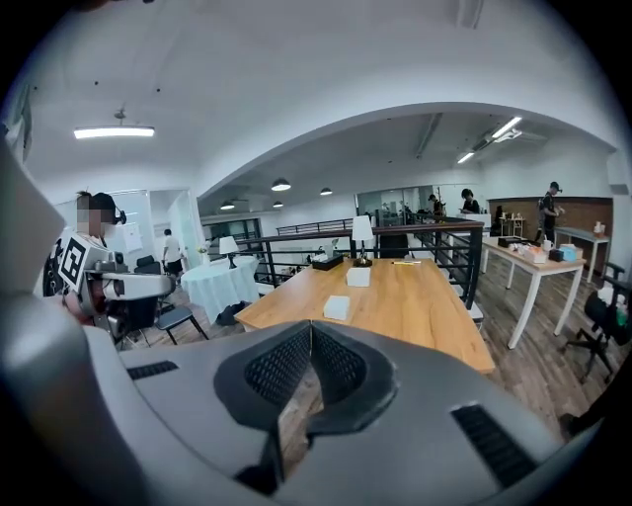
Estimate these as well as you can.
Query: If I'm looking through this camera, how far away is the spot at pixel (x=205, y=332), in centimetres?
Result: I'd say 158.6 cm.
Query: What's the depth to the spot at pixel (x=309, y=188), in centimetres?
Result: That's 661.3 cm.
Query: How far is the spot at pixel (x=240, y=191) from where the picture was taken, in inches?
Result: 230.0 in.
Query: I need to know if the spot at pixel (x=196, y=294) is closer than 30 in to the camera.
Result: No
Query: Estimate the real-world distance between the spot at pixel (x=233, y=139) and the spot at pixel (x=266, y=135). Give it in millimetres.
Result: Somewhere around 798 mm.
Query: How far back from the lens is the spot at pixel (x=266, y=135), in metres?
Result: 1.657 m from the camera.
